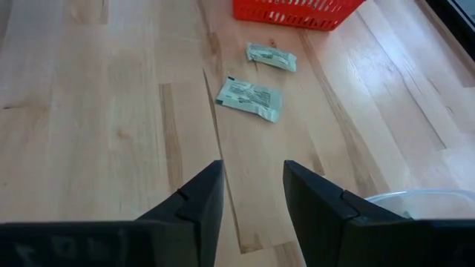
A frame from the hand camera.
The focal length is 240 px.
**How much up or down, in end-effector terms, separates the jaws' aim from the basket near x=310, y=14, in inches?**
3.3 inches up

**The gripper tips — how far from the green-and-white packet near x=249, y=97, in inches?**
5.1 inches

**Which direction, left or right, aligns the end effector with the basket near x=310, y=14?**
right

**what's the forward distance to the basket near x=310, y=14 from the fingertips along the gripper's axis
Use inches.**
7.9 inches

